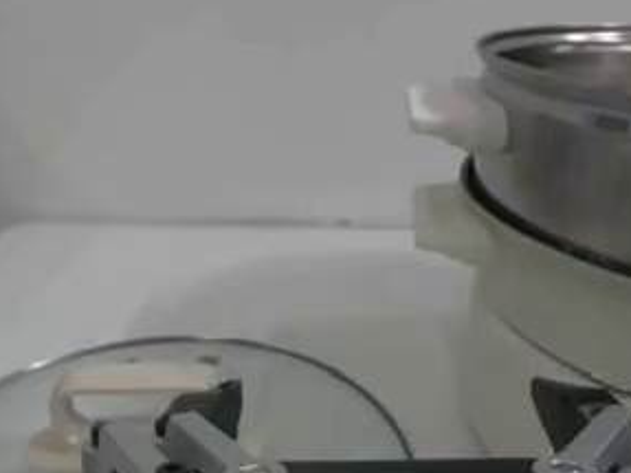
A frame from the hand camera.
What width must the gripper clear to close on the white handle at (456, 113), in cm? Number only.
4.5
Could you estimate how far the white handle at (456, 113) is from the camera, in cm? Number only.
34.9
